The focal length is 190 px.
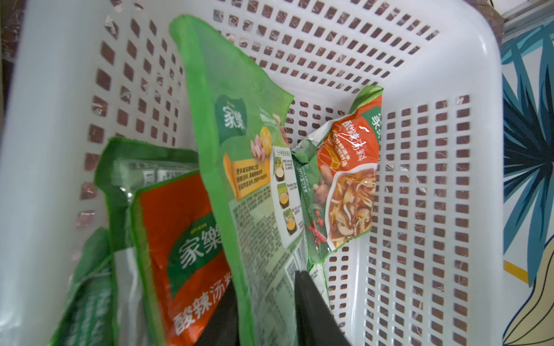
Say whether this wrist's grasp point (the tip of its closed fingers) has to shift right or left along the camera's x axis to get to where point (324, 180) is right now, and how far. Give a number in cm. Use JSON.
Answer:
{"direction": "right", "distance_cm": 4.9}

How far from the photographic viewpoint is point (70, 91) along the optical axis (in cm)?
6.8

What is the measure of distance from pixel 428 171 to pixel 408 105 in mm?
64

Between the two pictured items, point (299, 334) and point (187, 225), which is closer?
point (299, 334)

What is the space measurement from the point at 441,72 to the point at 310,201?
0.154 metres

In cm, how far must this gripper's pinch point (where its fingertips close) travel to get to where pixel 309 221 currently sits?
9.6

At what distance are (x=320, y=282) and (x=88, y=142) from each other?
209 millimetres

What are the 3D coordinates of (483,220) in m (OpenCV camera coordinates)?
(0.158, 0.035, 0.145)

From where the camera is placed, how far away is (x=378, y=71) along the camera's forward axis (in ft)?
0.598

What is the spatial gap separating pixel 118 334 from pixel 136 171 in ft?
0.192

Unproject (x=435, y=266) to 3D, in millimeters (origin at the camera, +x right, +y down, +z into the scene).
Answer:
(140, 77, 166)

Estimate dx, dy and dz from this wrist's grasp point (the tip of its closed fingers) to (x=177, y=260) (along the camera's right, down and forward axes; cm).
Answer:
(-4.9, -0.8, 0.3)

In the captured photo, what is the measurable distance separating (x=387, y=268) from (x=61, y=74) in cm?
26.1

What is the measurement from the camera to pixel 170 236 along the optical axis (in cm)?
9.5

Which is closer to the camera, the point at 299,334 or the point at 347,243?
the point at 299,334

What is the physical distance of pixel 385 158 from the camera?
0.206 m

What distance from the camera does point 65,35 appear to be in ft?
0.212

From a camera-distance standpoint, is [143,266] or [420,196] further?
[420,196]

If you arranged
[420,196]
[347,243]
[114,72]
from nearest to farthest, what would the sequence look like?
[114,72], [420,196], [347,243]

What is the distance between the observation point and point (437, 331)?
6.37 inches

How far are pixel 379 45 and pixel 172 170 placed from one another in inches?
7.00

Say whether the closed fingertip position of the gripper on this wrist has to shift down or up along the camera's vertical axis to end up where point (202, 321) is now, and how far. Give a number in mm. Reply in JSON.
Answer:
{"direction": "down", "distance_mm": 29}

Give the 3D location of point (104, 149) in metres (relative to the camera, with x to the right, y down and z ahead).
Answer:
(-0.070, -0.008, 0.080)

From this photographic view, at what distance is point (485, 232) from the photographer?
144 millimetres

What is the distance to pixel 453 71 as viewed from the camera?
162mm

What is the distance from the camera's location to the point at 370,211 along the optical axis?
20.8 cm

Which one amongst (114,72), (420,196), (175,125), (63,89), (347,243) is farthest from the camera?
(347,243)
